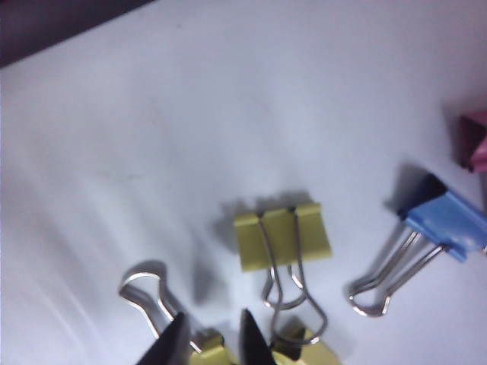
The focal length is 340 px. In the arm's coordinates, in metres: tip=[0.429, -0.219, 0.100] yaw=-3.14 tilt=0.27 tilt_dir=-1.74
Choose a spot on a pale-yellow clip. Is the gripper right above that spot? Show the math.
Pale-yellow clip: pixel (210, 351)
Spot straight below the gripper: (218, 297)
Gap right in the image ≈ -0.002 m
Gap up in the image ≈ -0.018 m
Image right, in the arm's axes = (cos(yaw), sin(yaw)) = (cos(-3.14), sin(-3.14)) = (-1.000, -0.002)
Image up, in the arm's axes = (-sin(yaw), cos(yaw)) = (0.002, -1.000)
Move = gap right * image right + gap up * image up = -0.002 * (-1.000, -0.002) + (-0.018) * (0.002, -1.000) = (0.002, 0.018) m
Target = tip + move = (0.429, -0.219) + (0.002, 0.018) = (0.431, -0.201) m
Distance to move = sqrt(0.002^2 + 0.018^2) = 0.018 m
Lined up (within 0.02 m)? 0.018 < 0.02, so yes
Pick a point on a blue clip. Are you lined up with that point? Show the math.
Blue clip: pixel (449, 225)
Spot straight below the gripper: (218, 297)
Gap right in the image ≈ 0.065 m
Gap up in the image ≈ 0.027 m
Image right, in the arm's axes = (cos(yaw), sin(yaw)) = (cos(-3.14), sin(-3.14)) = (-1.000, -0.002)
Image up, in the arm's axes = (-sin(yaw), cos(yaw)) = (0.002, -1.000)
Move = gap right * image right + gap up * image up = 0.065 * (-1.000, -0.002) + 0.027 * (0.002, -1.000) = (-0.065, -0.027) m
Target = tip + move = (0.429, -0.219) + (-0.065, -0.027) = (0.364, -0.246) m
Distance to move = sqrt((-0.065)^2 + (-0.027)^2) = 0.070 m
Lined up (within 0.02 m)? 0.070 >= 0.02, so no
